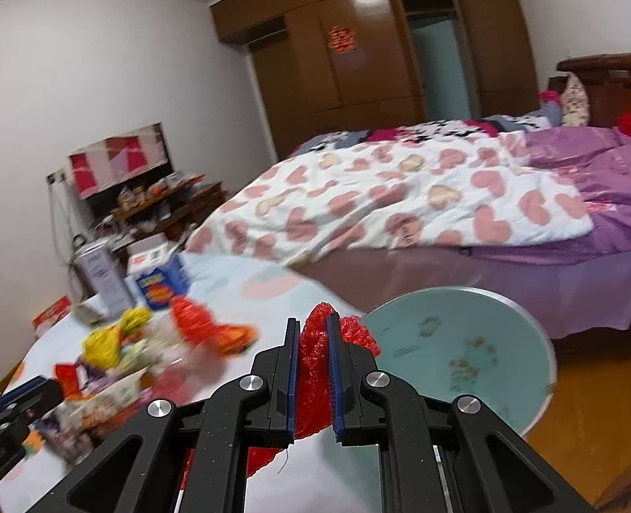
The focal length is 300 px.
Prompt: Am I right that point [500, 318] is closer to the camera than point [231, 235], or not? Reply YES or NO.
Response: YES

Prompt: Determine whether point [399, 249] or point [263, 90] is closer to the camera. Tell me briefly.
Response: Point [399, 249], it seems.

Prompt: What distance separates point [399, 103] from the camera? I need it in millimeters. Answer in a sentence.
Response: It's 2781 millimetres away.

